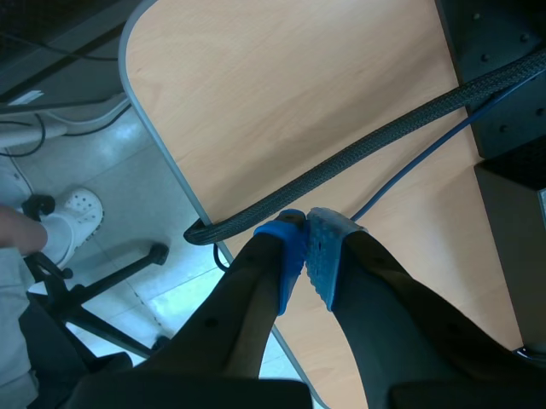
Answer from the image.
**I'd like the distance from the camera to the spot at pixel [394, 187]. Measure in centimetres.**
29.8 centimetres.

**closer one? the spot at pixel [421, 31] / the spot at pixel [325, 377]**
The spot at pixel [421, 31].

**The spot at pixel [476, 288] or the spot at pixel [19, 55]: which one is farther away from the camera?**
The spot at pixel [19, 55].

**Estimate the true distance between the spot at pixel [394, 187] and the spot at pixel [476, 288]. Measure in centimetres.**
14.4 centimetres.

